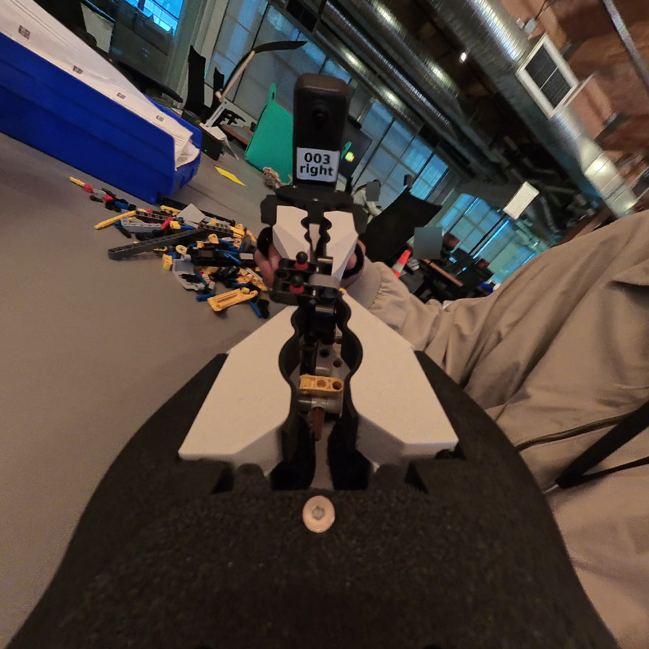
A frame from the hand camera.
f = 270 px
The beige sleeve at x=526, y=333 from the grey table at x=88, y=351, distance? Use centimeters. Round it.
approximately 46 centimeters
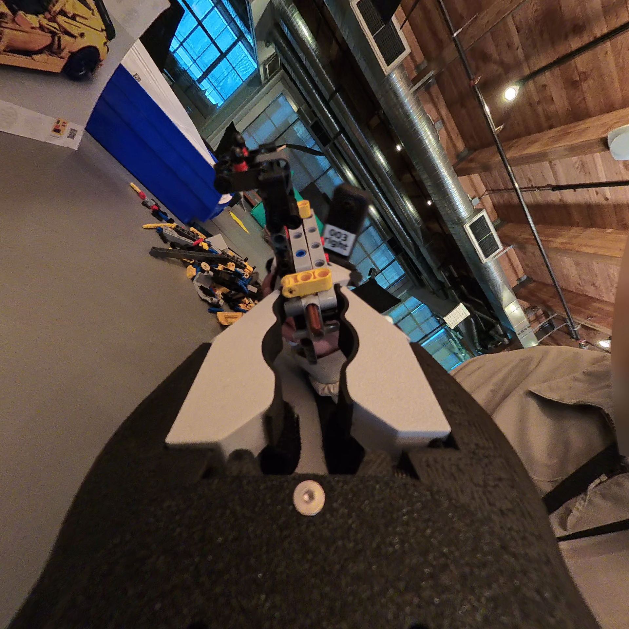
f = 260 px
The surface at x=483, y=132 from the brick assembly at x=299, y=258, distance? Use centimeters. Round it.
approximately 455 centimeters
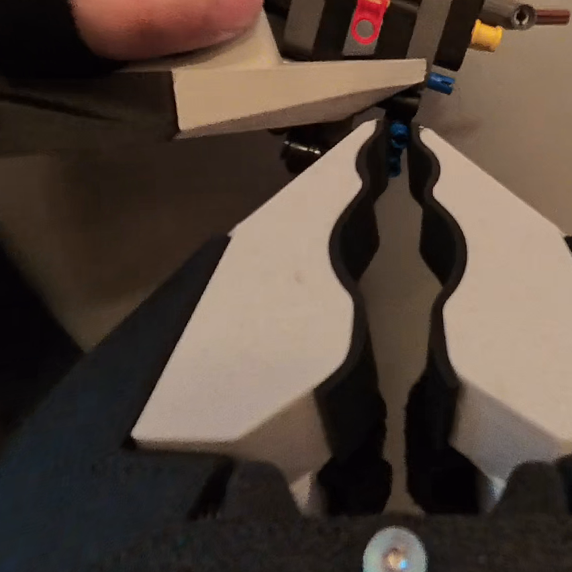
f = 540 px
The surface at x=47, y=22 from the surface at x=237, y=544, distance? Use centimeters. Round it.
approximately 10 centimeters
